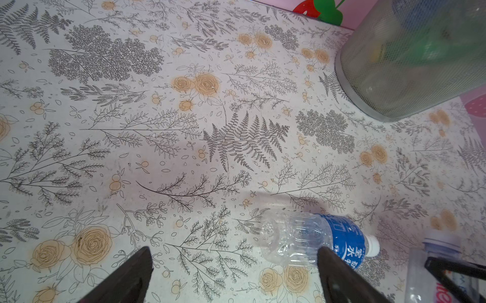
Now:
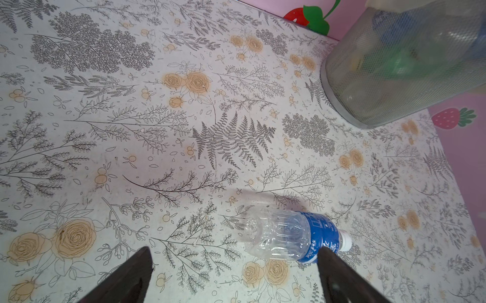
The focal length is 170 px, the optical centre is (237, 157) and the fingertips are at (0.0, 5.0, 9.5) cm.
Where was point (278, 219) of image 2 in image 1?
[296, 223]
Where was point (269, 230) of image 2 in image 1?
[287, 235]
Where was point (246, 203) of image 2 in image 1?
[260, 206]
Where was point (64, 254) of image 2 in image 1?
[82, 260]
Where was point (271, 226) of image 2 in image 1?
[289, 231]
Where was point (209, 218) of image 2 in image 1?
[223, 222]
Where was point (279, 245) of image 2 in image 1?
[298, 251]
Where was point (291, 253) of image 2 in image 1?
[312, 260]
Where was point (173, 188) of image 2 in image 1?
[185, 193]
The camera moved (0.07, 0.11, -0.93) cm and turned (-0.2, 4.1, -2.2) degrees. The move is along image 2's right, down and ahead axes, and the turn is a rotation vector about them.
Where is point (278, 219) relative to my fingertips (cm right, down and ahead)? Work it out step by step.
In image 1: (296, 223)
Lens distortion: small
Without the rotation = (296, 223) rotated by (0.2, -4.1, 2.2) degrees = (280, 223)
Parallax in y = 223 - 219 = 4 px, too small to triangulate
Estimated depth ~ 22.0 cm
Right of the camera ~ 5.3 cm
Down from the camera ~ 7.6 cm
Offset = (right, down, depth) - fingertips = (5.3, 7.6, 22.0) - (0.0, 5.0, 9.5) = (5.3, 2.6, 12.5) cm
Between the fingers? no
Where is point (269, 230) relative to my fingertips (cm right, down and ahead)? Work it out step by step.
In image 1: (287, 235)
Lens distortion: small
Without the rotation = (287, 235) rotated by (0.2, -4.1, 2.2) degrees = (271, 235)
Parallax in y = 235 - 230 = 5 px, too small to triangulate
Estimated depth ~ 21.0 cm
Right of the camera ~ 4.0 cm
Down from the camera ~ 8.5 cm
Offset = (right, down, depth) - fingertips = (4.0, 8.5, 21.0) - (0.0, 5.0, 9.5) = (4.0, 3.5, 11.5) cm
Between the fingers? no
